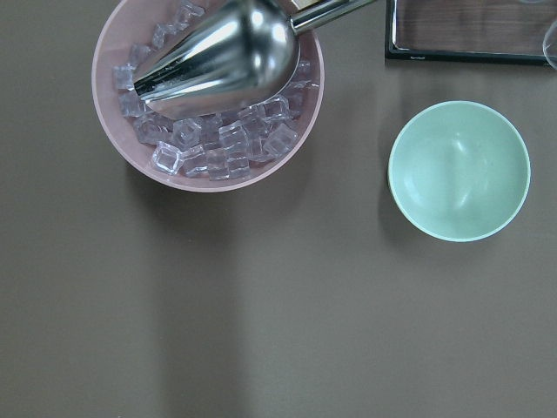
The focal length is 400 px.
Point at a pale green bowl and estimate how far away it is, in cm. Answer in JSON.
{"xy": [459, 163], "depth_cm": 43.0}
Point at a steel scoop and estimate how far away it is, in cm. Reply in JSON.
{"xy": [237, 60], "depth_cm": 33.0}
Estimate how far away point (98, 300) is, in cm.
43.3
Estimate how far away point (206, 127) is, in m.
0.378
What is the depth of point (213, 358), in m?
0.431
